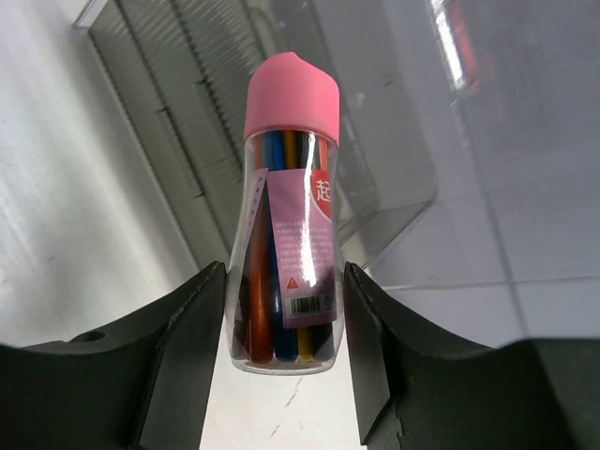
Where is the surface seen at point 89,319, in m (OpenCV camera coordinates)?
(-0.150, 0.063, 0.259)

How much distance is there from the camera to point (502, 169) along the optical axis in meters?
0.41

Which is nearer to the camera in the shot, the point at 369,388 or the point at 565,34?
the point at 369,388

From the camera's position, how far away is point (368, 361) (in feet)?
0.32

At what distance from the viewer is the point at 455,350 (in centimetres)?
6.6

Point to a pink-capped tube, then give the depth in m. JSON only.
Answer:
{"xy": [286, 216], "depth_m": 0.134}

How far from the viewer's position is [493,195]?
16.74 inches

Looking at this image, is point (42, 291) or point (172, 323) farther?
point (42, 291)

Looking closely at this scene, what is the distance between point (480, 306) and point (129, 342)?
1.682 feet

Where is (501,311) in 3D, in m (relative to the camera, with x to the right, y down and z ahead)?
(0.265, 0.107, 0.481)

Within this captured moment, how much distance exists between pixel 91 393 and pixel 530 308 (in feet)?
1.70

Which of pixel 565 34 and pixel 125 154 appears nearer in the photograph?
pixel 125 154

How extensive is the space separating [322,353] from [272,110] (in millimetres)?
93

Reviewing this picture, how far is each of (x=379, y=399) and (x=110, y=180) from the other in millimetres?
274

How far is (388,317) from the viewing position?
9.1 cm

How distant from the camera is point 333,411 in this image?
441 mm

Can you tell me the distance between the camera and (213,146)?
0.865ft

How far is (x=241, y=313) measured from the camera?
0.432 ft
